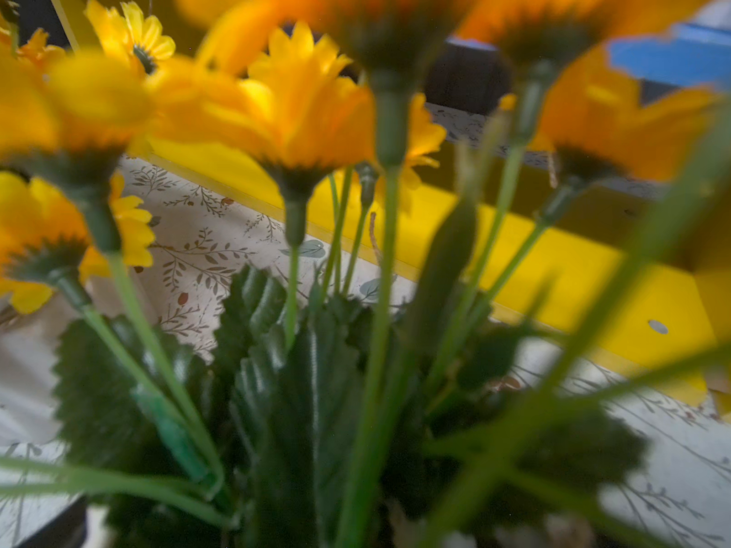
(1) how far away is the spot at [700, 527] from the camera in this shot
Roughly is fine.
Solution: 16 centimetres.
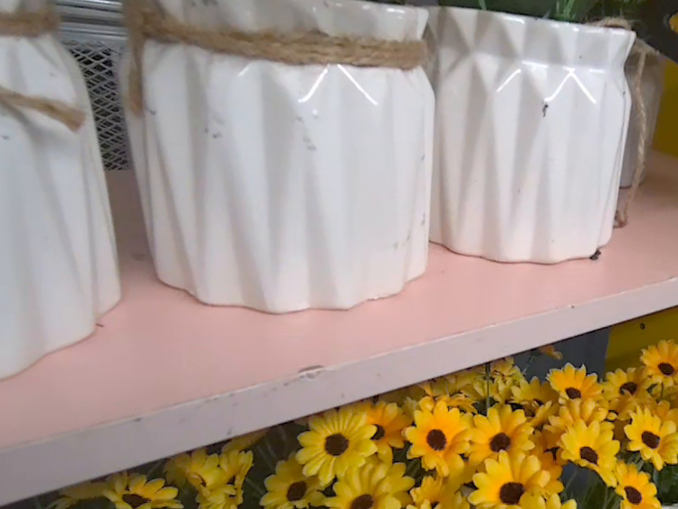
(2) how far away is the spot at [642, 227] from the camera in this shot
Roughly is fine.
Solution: 27 centimetres.
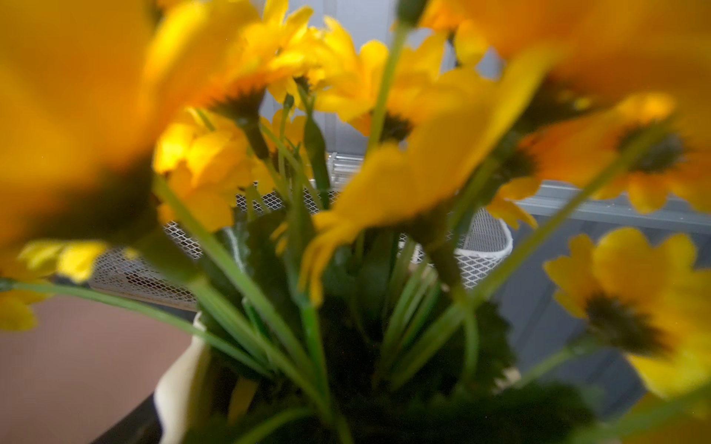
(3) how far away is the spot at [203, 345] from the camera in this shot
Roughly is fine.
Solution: 9 centimetres.
